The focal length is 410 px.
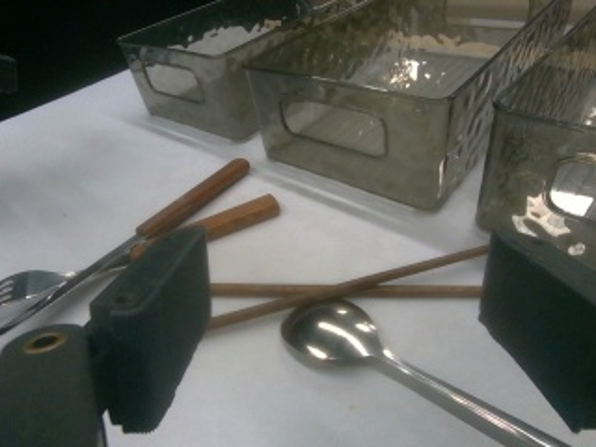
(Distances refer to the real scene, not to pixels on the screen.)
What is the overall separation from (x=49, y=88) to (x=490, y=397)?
69.4 cm

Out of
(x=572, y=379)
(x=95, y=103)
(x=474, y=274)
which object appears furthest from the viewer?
(x=95, y=103)

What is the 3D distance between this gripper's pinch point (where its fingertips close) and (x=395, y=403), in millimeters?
96

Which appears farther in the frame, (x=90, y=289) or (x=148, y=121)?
(x=148, y=121)

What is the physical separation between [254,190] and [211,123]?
0.104 meters

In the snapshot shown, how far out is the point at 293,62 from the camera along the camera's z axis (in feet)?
1.065

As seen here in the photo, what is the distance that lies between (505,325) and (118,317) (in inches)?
3.09

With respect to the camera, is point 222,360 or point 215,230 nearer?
point 222,360

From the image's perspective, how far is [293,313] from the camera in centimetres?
21.0

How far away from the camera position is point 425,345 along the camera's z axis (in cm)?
18.8

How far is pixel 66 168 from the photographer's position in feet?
1.220

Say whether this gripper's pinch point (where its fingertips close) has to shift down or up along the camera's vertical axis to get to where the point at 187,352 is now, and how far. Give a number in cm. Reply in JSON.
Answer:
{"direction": "down", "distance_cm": 2.1}

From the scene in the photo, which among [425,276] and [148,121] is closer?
[425,276]

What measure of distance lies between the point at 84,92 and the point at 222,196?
0.335 metres

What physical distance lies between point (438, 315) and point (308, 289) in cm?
6.8

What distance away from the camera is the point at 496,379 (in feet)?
0.560

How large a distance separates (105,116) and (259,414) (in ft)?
1.280

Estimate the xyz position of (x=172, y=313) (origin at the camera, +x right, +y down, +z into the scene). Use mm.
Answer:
(-24, 17, 77)

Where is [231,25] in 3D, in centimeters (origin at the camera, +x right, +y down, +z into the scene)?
(-7.9, -23.9, 48.8)

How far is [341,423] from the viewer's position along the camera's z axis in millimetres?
168

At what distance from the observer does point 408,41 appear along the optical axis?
45.5 centimetres

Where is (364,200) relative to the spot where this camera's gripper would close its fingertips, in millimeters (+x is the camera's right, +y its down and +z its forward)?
(33, -22, 162)

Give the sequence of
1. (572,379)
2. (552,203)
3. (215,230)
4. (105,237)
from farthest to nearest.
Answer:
(105,237), (215,230), (552,203), (572,379)

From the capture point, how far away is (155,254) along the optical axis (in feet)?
0.281

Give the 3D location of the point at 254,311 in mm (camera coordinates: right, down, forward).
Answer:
(-22, 46, 210)

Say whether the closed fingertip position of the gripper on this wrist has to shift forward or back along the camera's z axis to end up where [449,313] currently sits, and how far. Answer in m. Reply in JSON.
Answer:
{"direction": "forward", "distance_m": 0.086}

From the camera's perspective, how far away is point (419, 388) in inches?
6.83
